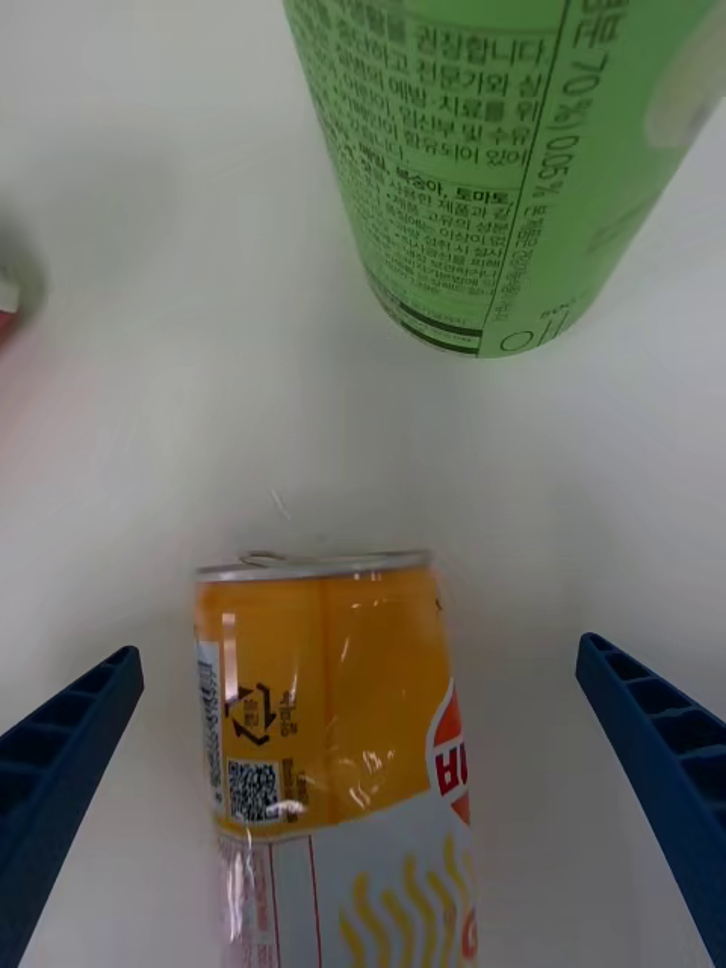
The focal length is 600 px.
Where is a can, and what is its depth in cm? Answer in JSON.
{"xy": [333, 737], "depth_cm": 10.4}
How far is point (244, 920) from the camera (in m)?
0.102
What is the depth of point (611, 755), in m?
0.143
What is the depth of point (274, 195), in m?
0.168
